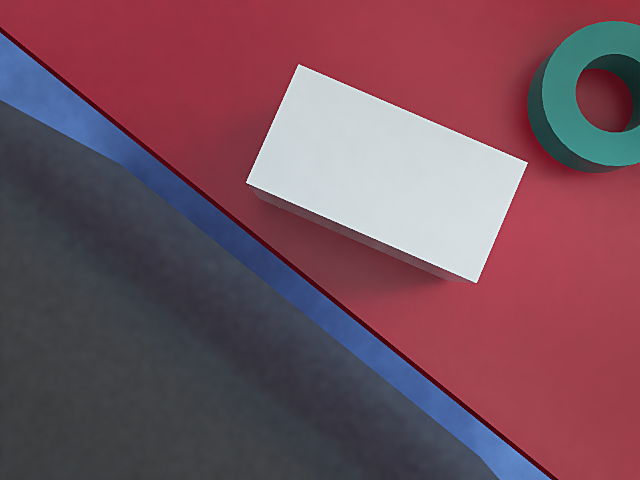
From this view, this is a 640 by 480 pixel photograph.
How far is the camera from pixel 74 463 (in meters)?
0.138

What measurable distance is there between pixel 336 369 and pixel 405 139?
43.5 cm

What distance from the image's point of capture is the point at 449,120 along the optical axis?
283mm

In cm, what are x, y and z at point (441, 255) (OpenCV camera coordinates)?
(4.2, 0.5, 23.1)

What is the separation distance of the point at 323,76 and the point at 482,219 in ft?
0.247

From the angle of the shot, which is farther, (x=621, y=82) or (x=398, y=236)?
(x=621, y=82)

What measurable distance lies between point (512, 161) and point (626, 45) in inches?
3.23

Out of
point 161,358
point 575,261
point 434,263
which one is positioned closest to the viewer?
point 434,263

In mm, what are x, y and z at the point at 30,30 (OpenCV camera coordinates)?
(-125, -91, 286)

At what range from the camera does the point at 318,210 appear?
0.232 m

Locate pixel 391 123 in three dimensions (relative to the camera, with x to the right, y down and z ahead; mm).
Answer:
(25, -41, 233)

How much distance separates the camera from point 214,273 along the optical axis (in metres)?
0.617

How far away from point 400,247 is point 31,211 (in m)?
0.183

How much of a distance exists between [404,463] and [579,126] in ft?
0.865

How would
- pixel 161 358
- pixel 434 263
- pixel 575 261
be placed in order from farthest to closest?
pixel 575 261
pixel 161 358
pixel 434 263

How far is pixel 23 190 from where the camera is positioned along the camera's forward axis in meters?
0.339

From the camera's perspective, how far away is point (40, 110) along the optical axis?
995 millimetres

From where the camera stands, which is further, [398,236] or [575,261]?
[575,261]

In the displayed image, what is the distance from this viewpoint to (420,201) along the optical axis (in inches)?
9.12

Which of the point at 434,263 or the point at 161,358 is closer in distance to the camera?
the point at 434,263

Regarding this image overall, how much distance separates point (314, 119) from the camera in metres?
0.233

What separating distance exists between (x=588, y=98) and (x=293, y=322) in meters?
0.507

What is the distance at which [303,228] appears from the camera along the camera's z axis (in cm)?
28.1
